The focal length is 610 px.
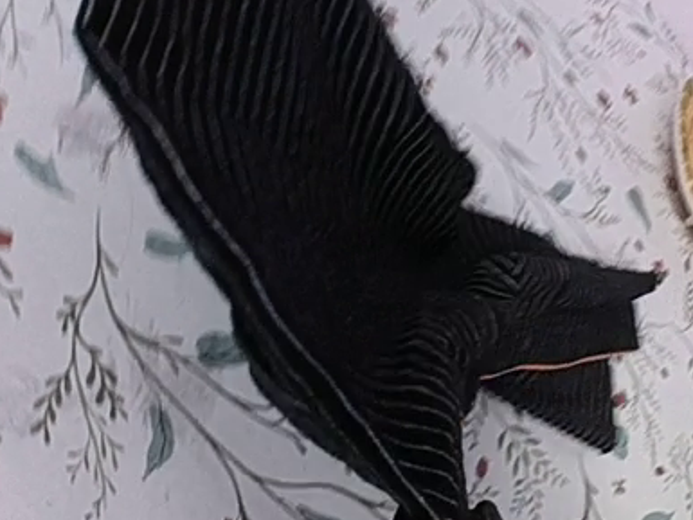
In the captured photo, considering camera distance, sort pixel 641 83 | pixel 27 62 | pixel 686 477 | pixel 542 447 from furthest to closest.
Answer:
pixel 641 83 > pixel 686 477 > pixel 542 447 > pixel 27 62

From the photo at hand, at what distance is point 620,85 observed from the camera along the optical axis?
1.334 ft

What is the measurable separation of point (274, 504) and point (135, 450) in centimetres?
5.4

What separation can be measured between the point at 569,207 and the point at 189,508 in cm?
25.8

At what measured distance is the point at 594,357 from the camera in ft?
0.955

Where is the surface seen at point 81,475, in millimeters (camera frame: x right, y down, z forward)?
(-92, 74, 190)

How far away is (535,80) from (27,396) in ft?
1.075

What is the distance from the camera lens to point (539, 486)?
0.267 m

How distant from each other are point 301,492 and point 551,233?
0.638 ft

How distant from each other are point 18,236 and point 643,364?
0.324 metres

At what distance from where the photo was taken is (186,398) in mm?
216

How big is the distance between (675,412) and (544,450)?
0.113 meters

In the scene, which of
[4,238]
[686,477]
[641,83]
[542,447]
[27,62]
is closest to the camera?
[4,238]

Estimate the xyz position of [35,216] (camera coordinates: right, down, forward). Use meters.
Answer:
(-0.117, -0.014, 0.209)

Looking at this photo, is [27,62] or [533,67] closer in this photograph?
[27,62]

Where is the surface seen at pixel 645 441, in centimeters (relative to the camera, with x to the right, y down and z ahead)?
(16.4, 10.6, 30.6)

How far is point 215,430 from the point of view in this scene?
21.6 centimetres

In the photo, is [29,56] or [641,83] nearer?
[29,56]

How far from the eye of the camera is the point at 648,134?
40.5cm

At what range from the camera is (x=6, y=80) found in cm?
21.7

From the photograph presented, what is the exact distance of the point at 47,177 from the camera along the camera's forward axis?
0.215 metres

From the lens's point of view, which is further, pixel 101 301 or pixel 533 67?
pixel 533 67

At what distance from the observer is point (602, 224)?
1.136 feet
